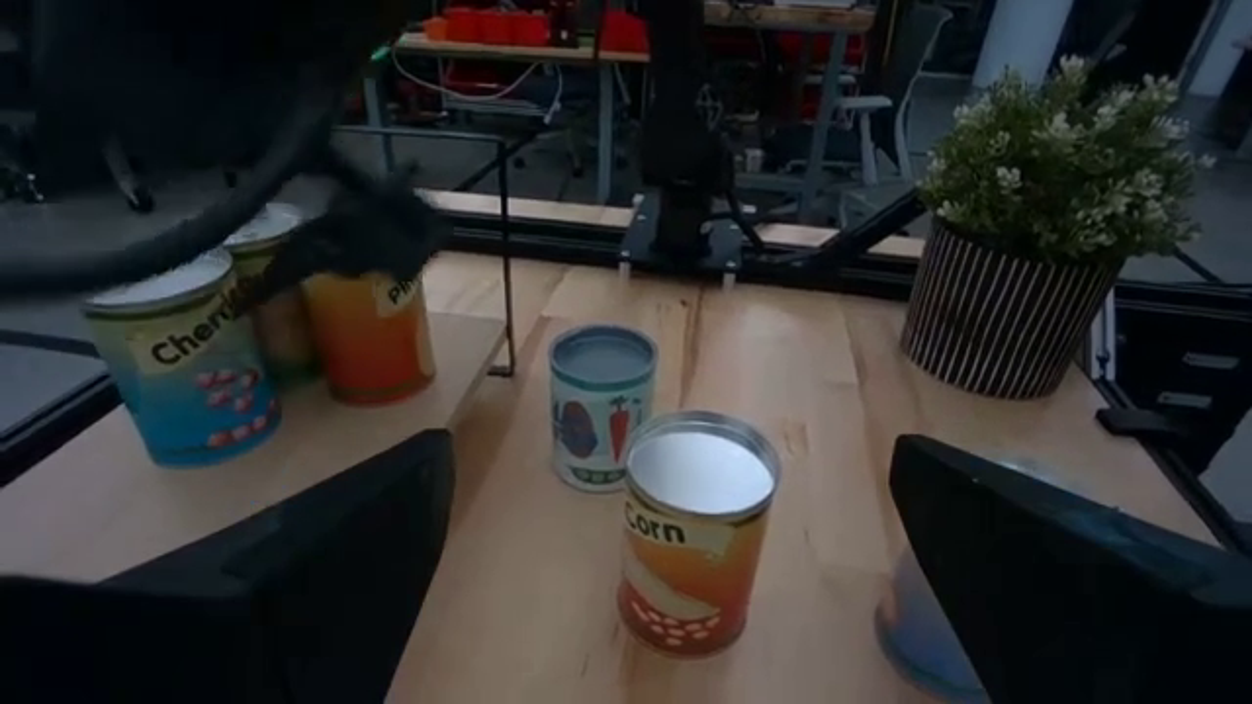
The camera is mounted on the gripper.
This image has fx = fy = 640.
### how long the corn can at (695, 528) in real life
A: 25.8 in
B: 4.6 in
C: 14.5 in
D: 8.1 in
B

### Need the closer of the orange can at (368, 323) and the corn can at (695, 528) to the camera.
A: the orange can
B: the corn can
B

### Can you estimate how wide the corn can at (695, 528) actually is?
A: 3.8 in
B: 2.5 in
B

